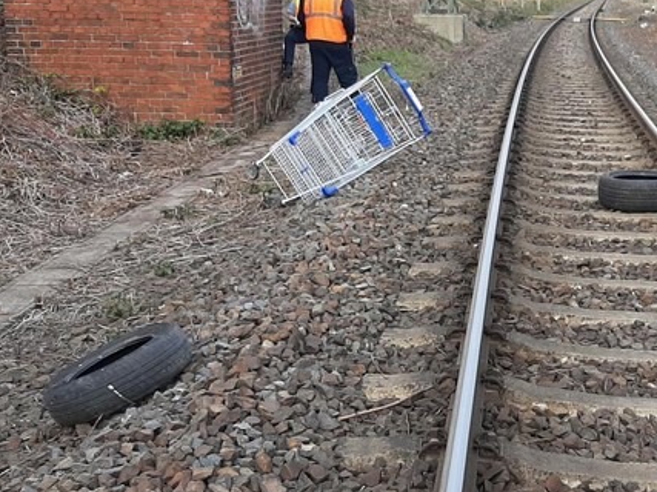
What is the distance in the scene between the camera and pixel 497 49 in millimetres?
24741

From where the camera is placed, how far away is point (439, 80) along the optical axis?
17.2 m

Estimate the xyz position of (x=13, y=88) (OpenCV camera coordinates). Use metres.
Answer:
(-3.01, -1.54, 10.41)

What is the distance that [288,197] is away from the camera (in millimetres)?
8059

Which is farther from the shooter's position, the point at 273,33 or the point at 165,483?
the point at 273,33

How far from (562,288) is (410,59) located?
573 inches

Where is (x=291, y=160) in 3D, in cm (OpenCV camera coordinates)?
(-28, -68, 819)

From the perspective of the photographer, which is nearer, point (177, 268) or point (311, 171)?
point (177, 268)

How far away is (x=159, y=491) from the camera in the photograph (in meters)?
3.60

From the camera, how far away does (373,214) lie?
23.7 ft

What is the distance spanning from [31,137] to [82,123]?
977mm

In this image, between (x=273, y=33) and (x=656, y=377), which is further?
(x=273, y=33)

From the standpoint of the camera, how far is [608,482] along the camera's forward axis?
11.2 ft

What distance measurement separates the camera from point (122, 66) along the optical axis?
10.9m

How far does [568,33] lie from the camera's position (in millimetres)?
33146

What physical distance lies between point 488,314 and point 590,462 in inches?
52.1

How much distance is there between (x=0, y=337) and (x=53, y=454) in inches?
64.0

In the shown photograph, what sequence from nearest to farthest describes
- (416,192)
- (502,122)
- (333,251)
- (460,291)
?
1. (460,291)
2. (333,251)
3. (416,192)
4. (502,122)

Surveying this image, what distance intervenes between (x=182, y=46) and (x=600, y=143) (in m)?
4.41

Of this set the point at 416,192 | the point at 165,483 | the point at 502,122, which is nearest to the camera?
the point at 165,483

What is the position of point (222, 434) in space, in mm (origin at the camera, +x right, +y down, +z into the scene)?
(-388, 709, 3957)

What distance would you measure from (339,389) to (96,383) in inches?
38.5

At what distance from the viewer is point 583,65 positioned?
790 inches
